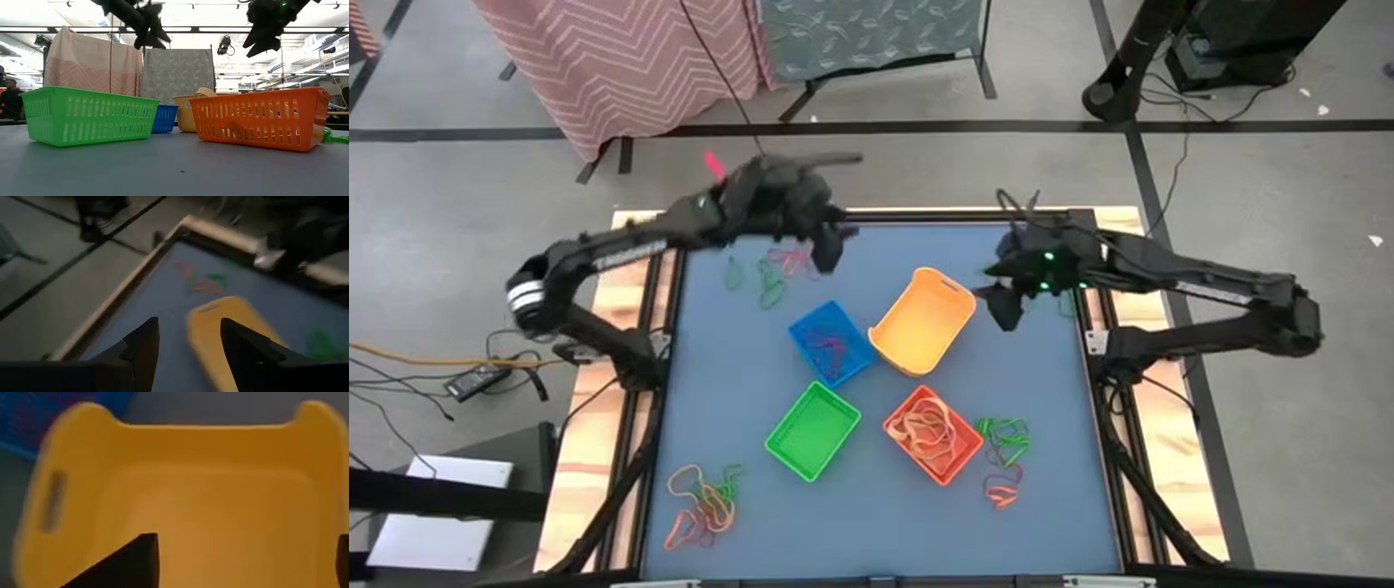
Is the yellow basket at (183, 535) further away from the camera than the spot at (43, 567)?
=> yes
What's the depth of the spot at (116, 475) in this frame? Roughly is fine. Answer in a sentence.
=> I'd say 36 centimeters.
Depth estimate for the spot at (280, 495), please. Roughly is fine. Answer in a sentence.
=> It's about 33 centimeters away.
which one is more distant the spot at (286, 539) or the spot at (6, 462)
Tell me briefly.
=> The spot at (6, 462), I'd say.
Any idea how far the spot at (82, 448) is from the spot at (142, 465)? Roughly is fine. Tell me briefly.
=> About 6 centimeters apart.
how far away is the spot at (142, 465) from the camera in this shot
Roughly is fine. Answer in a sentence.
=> Its depth is about 36 centimeters.
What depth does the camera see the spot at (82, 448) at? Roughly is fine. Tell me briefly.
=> Maybe 32 centimeters.
